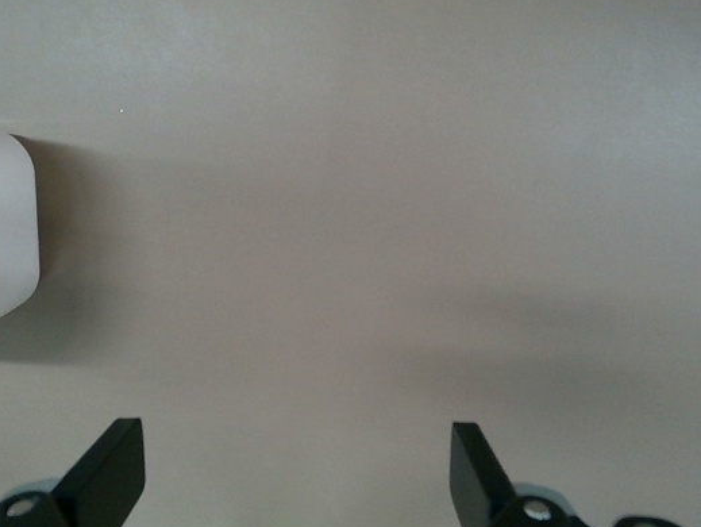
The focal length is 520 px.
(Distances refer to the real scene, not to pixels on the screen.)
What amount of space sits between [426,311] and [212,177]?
10.81 inches

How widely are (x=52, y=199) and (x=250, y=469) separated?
386 mm

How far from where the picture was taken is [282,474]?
2.081ft

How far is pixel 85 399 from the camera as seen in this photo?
613 mm

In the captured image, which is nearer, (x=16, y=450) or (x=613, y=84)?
(x=613, y=84)

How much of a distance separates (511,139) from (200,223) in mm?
341

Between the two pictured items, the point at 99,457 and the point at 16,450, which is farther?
the point at 16,450

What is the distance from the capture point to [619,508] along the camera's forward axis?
0.643 metres

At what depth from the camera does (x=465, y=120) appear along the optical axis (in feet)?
1.765

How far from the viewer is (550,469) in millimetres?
631

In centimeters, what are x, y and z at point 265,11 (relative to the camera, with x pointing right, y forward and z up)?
(-8.6, 51.2, 25.3)

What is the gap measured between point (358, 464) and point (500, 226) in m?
0.324

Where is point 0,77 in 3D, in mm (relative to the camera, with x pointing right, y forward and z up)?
(-366, 526, 195)

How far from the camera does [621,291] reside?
580mm

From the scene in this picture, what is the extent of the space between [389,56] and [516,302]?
0.973 ft

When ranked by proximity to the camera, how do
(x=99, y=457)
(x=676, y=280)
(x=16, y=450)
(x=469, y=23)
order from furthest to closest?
1. (x=16, y=450)
2. (x=676, y=280)
3. (x=469, y=23)
4. (x=99, y=457)

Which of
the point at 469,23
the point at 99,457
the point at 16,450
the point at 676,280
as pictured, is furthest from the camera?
the point at 16,450

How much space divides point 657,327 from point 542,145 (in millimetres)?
245

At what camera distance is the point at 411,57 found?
52.3 cm

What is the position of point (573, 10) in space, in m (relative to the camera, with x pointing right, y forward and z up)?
(0.221, 0.513, 0.252)

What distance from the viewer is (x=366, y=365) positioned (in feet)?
1.972

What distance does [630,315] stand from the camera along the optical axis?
1.924ft

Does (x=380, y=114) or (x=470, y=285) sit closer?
(x=380, y=114)
